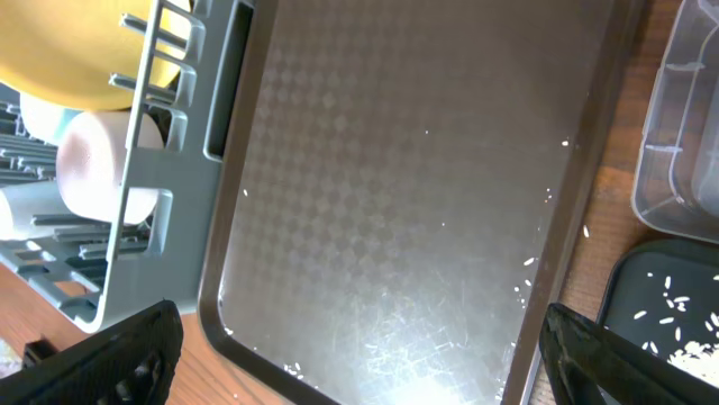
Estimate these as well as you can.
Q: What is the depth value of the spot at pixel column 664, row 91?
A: 202 millimeters
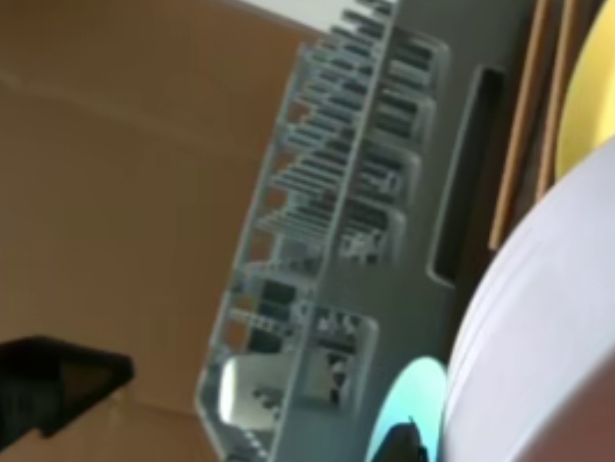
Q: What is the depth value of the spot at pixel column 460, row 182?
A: 481 millimeters
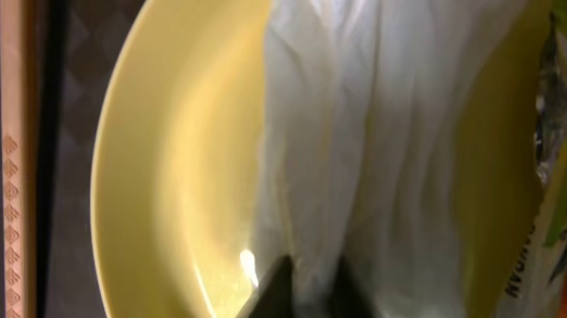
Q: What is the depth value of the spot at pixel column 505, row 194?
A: 96 millimeters
